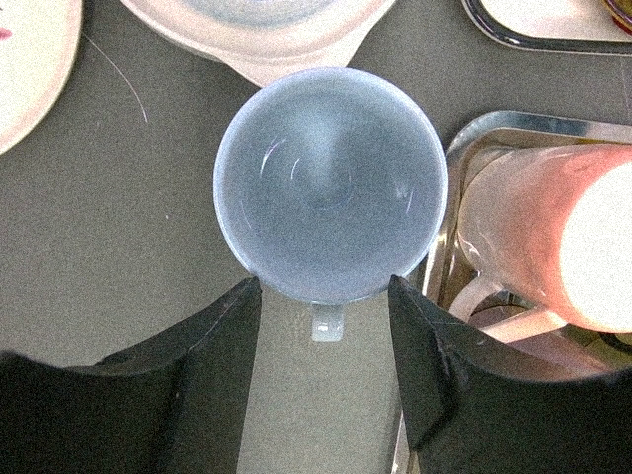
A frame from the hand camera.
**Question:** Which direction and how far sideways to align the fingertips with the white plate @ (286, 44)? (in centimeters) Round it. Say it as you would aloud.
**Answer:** two centimetres left

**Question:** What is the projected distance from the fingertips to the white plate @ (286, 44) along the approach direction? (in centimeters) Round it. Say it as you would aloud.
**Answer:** thirteen centimetres

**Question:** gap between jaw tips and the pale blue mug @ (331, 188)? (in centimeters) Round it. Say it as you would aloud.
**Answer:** seven centimetres

